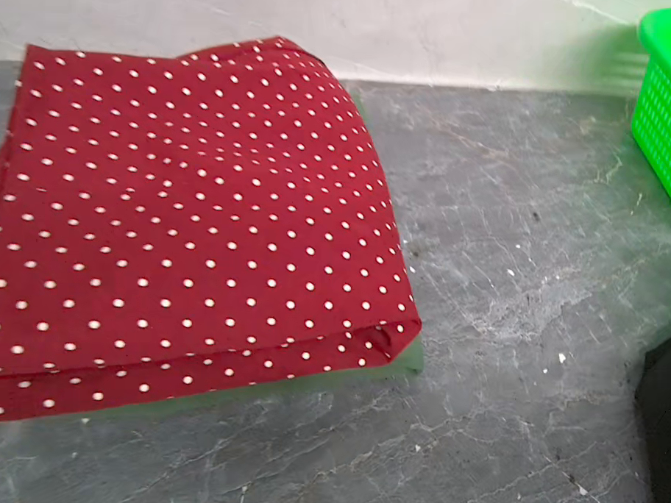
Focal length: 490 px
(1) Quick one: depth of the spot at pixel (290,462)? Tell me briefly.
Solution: Roughly 26.1 cm.
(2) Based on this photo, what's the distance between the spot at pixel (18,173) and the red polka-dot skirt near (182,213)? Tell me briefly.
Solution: That's roughly 7.7 cm.
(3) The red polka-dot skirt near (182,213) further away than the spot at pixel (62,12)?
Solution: no
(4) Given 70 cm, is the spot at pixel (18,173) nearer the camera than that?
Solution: yes
